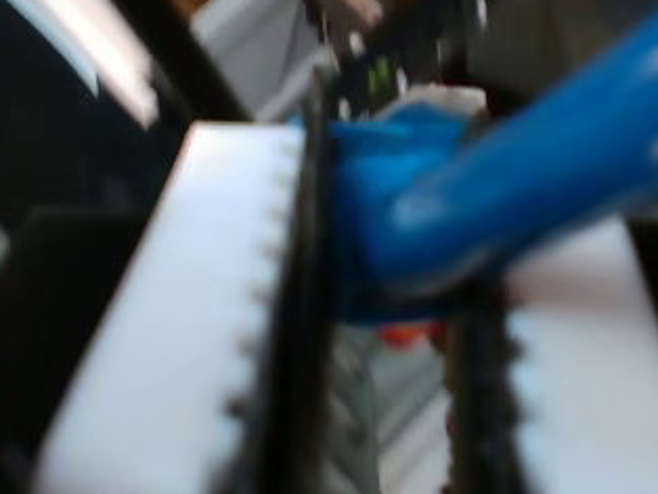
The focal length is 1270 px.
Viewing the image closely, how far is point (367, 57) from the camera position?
50.5cm

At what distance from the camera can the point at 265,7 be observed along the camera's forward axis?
405.5cm

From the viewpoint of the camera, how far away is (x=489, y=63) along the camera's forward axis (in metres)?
1.975

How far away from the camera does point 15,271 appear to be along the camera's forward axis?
3.56 inches

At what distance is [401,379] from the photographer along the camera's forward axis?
5178mm
